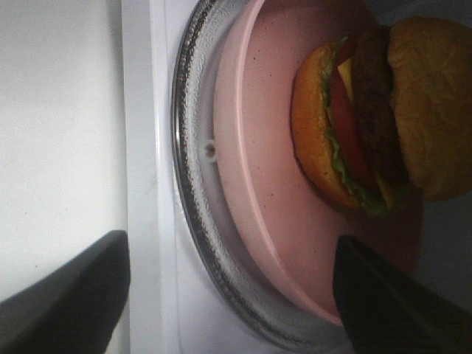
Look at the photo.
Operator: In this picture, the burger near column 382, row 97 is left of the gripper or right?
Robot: Right
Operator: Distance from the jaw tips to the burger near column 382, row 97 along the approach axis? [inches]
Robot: Approximately 3.1 inches
